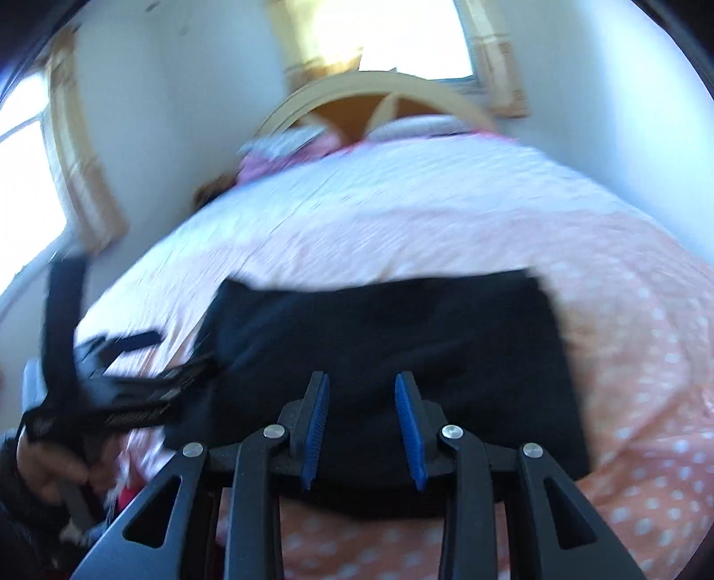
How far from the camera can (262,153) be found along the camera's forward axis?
4.261 ft

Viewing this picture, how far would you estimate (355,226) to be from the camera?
0.403m

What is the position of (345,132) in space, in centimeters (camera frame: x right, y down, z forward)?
(-8.9, -117.4, 159.0)

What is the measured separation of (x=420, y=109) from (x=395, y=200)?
4.793 feet

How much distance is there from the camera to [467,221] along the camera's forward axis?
0.337 meters

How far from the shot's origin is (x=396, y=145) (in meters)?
1.135

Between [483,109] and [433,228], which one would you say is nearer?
[433,228]

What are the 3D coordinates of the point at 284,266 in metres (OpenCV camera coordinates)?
(-0.096, -0.052, 0.345)

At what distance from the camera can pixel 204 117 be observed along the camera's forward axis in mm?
1550

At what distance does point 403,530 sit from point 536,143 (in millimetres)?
2199

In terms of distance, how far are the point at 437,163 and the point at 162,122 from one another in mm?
2221

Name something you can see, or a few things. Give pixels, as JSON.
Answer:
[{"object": "pants", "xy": [401, 330]}, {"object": "bedspread", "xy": [624, 312]}]

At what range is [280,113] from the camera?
153.4 cm

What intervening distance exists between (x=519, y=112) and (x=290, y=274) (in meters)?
1.877

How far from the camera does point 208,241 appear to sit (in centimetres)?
57.0

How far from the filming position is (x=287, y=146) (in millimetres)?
1248

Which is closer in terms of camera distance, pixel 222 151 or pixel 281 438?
pixel 281 438

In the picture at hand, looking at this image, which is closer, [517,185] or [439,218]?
[439,218]
